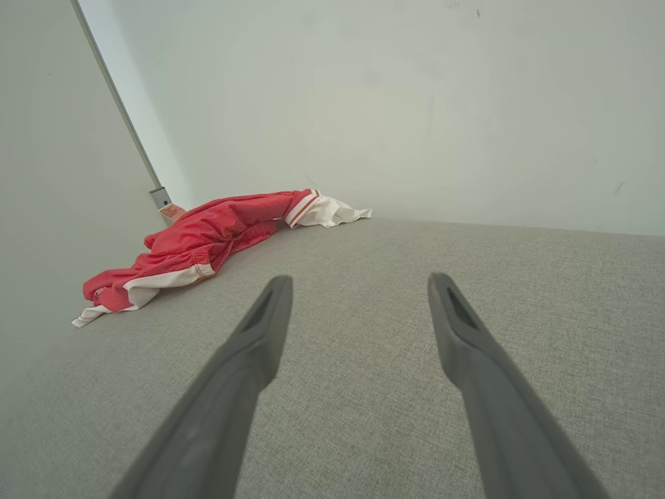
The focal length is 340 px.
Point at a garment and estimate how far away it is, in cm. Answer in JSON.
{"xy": [225, 226], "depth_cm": 46.9}
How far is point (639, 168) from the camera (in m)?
0.45
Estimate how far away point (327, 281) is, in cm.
35.4
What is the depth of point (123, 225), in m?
0.96
